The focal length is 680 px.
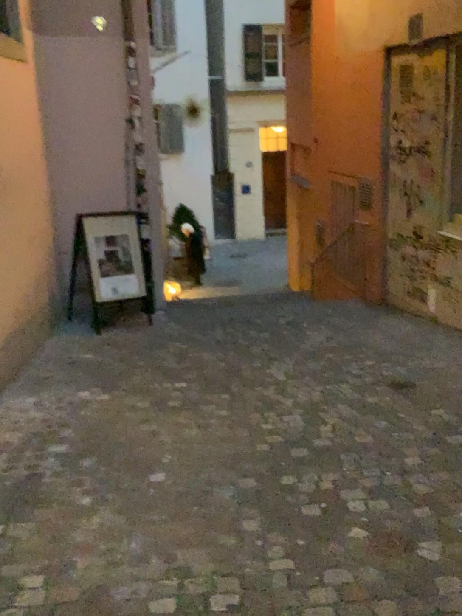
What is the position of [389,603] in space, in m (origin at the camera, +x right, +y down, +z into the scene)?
(0.52, 0.96, 2.29)

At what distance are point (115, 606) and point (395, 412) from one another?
2.22 meters

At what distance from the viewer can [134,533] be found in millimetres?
2826

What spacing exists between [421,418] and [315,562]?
1.60 metres

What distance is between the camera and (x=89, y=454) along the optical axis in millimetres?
3680

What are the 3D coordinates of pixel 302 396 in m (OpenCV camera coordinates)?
(0.47, 0.57, 4.47)

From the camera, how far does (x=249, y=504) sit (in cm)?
304

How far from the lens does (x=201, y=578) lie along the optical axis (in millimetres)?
2497

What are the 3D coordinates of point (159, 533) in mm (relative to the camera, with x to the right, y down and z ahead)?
(-288, 911, 2820)

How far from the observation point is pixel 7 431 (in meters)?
4.03

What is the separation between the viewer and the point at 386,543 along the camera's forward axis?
2.65 meters

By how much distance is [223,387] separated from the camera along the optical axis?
4741 mm

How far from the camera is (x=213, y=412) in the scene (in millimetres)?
4275

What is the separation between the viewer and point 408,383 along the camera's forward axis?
179 inches
